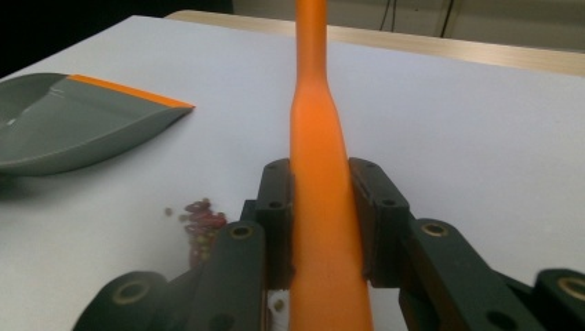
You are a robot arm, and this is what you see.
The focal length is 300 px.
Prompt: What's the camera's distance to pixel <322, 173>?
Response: 9.1 cm

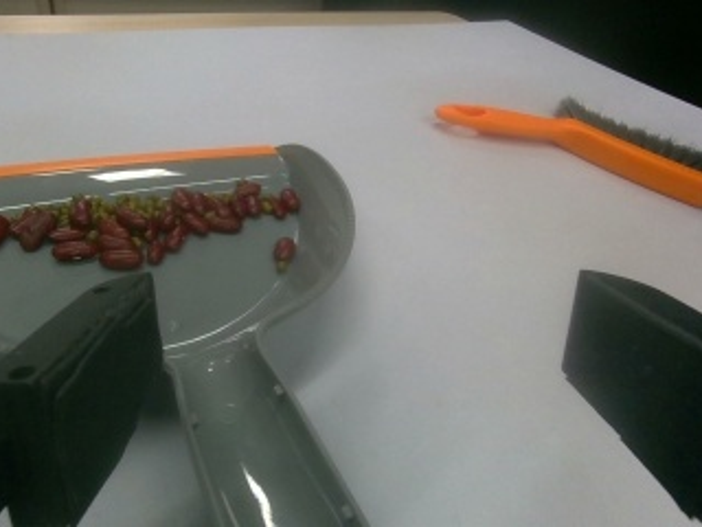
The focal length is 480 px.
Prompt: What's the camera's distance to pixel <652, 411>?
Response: 7.5 cm

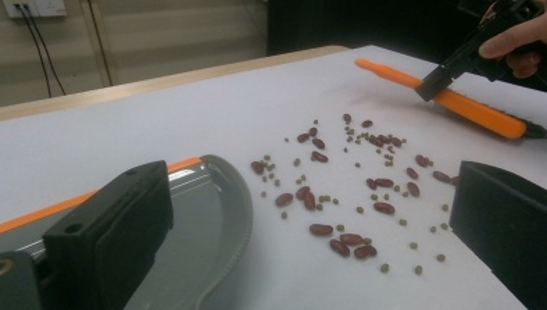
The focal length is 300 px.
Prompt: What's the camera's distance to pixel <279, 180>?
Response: 26.3 cm

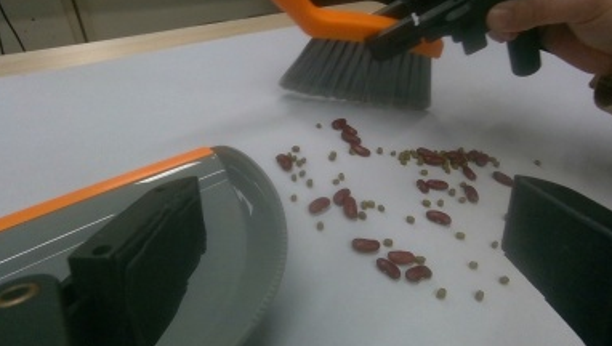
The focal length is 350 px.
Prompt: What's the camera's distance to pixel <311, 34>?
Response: 27.1 cm

